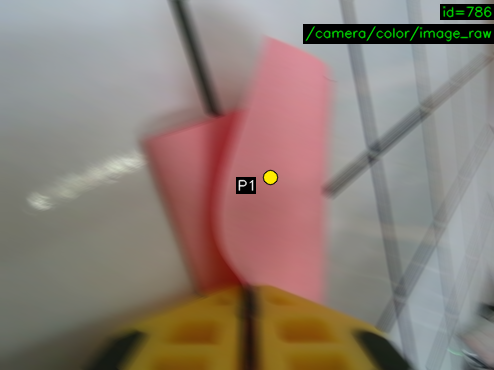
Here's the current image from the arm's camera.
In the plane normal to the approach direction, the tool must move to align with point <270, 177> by one centimetre to the right and three centimetres up.
